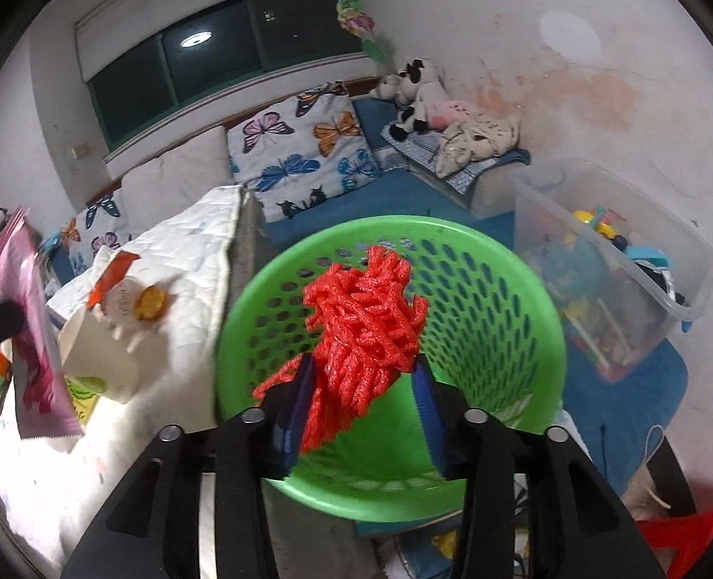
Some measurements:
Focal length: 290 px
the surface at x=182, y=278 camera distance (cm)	32.2
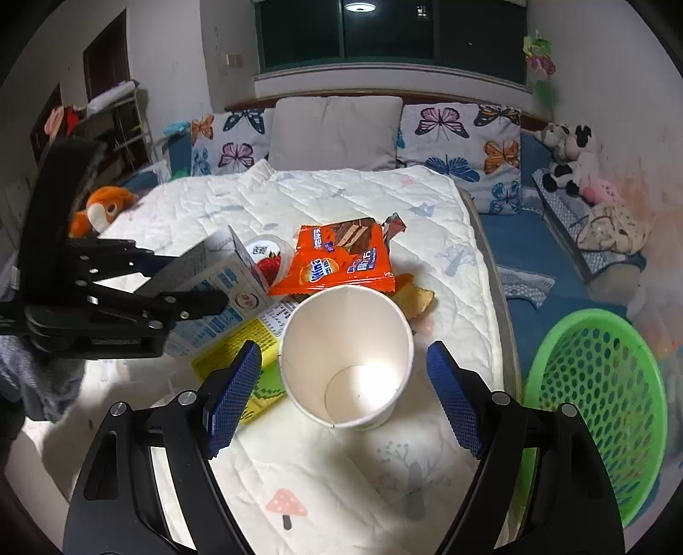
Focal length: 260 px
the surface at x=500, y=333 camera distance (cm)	22.3
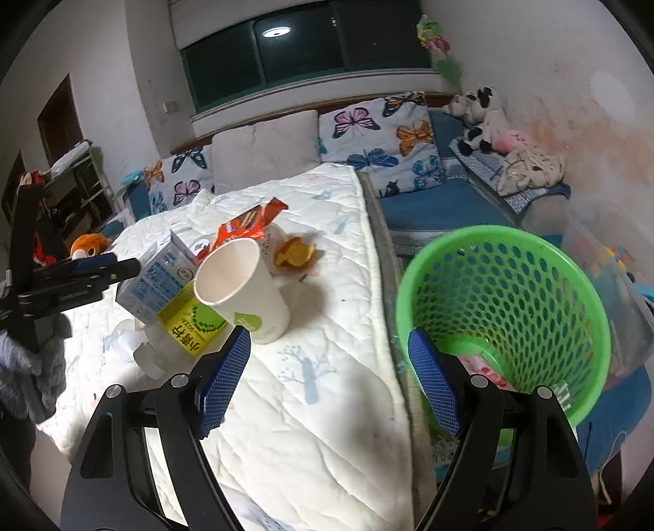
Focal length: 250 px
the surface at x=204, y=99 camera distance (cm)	168.9
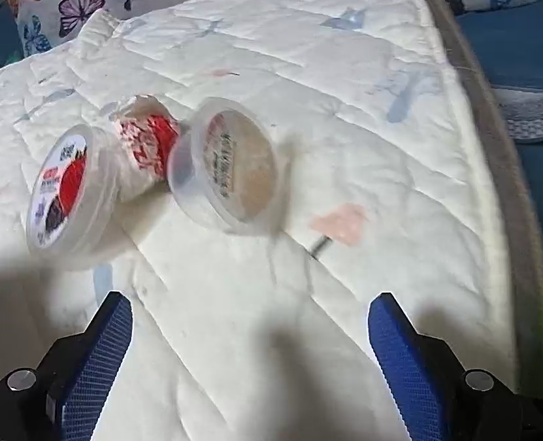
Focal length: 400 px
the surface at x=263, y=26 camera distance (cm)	35.1
